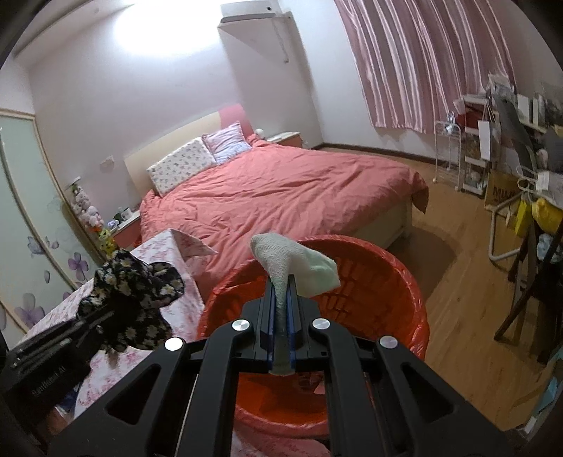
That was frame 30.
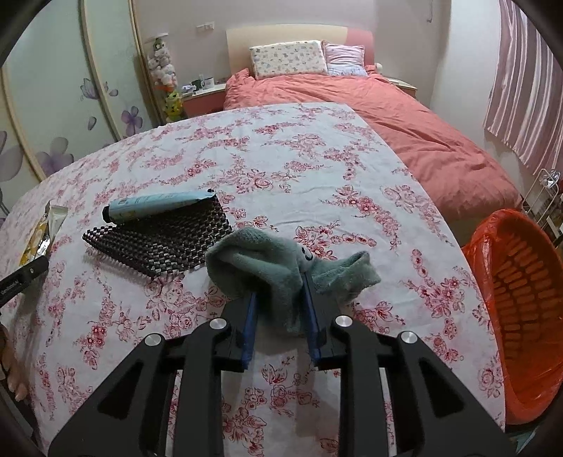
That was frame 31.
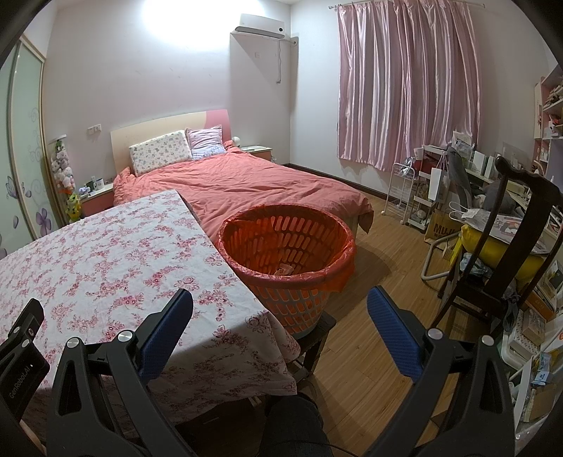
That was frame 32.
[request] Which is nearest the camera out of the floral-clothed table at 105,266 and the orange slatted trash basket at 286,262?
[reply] The floral-clothed table
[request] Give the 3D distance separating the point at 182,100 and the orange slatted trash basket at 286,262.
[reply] 8 ft
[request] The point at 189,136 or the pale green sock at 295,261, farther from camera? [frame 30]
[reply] The point at 189,136
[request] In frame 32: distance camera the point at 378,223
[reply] 6 ft
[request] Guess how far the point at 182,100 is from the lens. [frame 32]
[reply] 7 ft
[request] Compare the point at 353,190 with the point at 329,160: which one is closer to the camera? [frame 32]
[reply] The point at 353,190
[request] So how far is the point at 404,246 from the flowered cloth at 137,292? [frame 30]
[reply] 4 ft
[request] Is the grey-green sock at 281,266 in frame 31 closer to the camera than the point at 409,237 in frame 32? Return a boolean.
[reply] True
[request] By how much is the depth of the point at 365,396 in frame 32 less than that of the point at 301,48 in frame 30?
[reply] 5 ft
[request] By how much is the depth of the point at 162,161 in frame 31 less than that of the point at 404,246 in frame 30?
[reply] 3 ft
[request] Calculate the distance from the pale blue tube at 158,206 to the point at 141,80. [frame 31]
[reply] 8 ft
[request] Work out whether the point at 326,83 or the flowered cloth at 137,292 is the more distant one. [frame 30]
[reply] The point at 326,83
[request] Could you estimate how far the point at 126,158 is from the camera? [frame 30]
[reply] 6 ft
